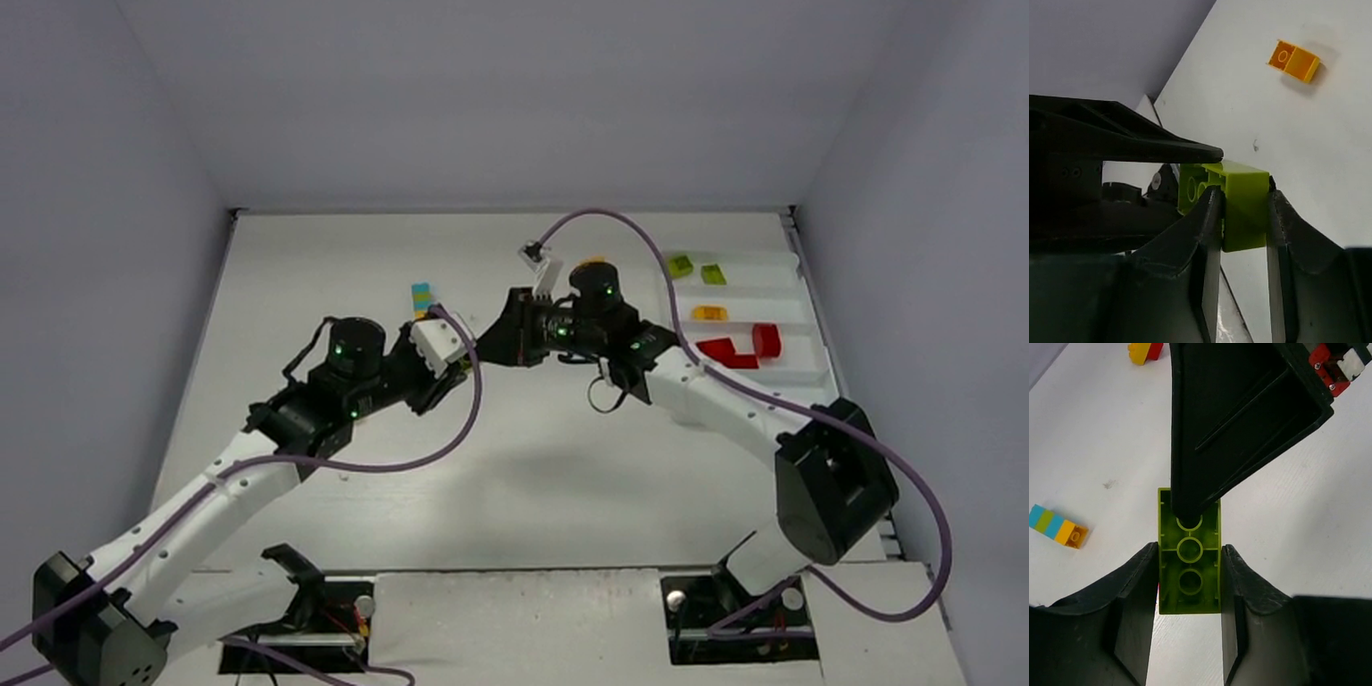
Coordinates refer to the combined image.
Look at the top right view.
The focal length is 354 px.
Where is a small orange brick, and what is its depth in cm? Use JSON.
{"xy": [1293, 61], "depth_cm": 38.4}
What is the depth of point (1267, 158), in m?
0.435
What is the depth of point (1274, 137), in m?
0.433
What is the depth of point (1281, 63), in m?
0.406
